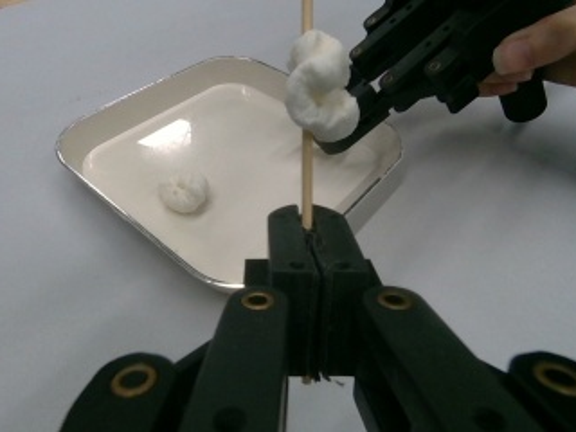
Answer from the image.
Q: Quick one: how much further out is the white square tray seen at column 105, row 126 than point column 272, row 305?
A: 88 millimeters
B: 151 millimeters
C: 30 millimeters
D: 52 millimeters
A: B: 151 millimeters
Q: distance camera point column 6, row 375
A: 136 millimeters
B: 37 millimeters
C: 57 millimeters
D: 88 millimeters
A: A: 136 millimeters
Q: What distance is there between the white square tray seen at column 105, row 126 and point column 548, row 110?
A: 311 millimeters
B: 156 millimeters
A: A: 311 millimeters
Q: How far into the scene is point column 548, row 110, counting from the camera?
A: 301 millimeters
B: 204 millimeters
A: A: 301 millimeters
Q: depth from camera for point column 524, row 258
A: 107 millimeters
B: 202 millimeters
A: B: 202 millimeters
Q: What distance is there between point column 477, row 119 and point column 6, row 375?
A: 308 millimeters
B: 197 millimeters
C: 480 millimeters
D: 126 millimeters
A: A: 308 millimeters
